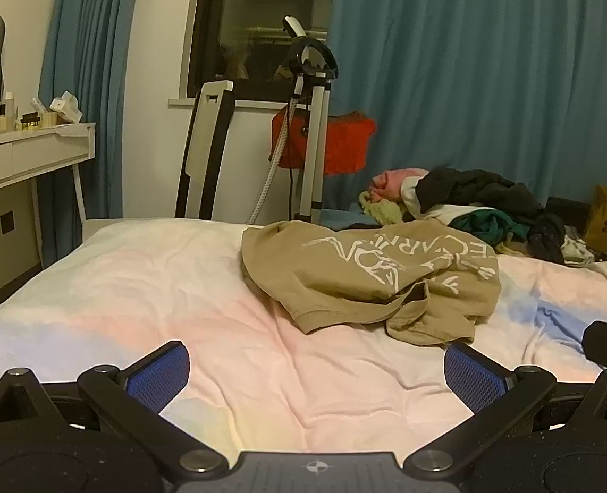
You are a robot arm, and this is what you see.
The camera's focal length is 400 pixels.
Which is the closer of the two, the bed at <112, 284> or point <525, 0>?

the bed at <112, 284>

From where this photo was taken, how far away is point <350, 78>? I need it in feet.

roughly 5 feet

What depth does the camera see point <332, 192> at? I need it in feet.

roughly 5 feet

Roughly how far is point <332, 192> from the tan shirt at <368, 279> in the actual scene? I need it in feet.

roughly 4 feet

